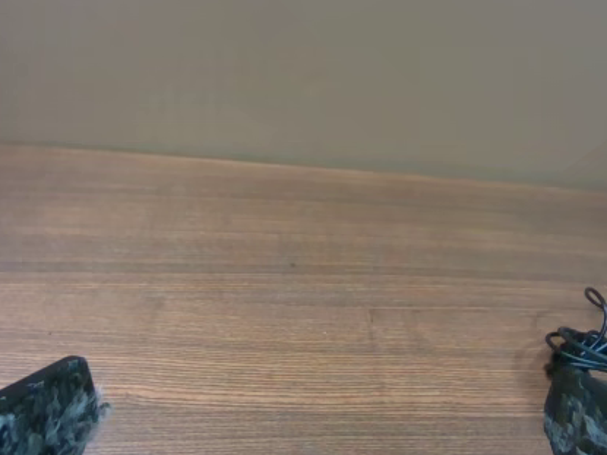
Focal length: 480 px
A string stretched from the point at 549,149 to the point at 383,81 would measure 26 centimetres.
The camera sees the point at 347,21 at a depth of 55 centimetres.
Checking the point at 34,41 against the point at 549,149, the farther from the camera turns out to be the point at 549,149.
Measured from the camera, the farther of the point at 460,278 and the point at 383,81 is the point at 383,81.
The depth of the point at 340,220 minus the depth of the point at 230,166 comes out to -9 centimetres.
